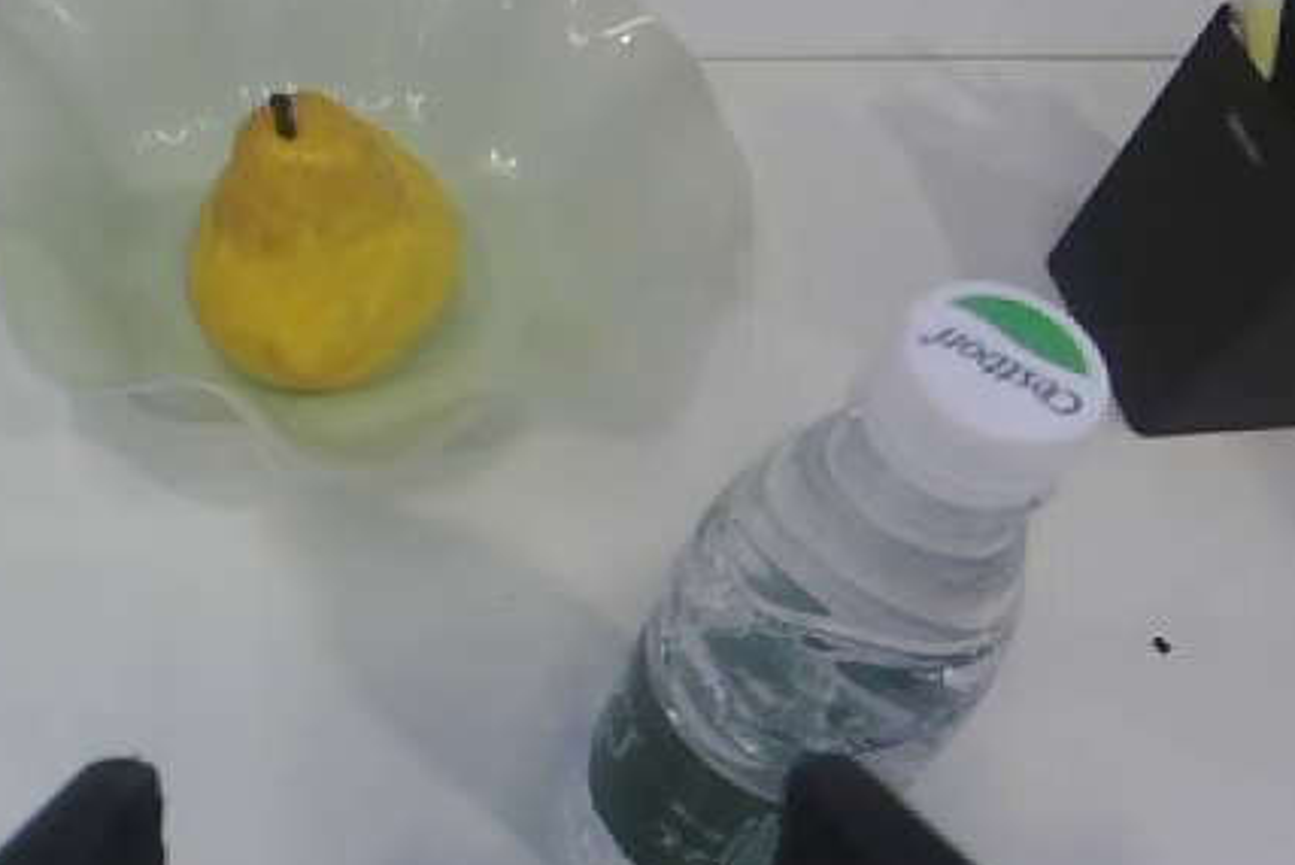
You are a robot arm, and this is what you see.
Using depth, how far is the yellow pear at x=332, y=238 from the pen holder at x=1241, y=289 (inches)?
9.6 in.
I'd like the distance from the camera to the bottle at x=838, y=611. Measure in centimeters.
24.3 cm.
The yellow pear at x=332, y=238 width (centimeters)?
6.8 cm.
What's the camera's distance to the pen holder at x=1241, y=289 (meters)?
0.403 m.
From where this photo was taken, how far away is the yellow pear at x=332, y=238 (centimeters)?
36.5 cm.
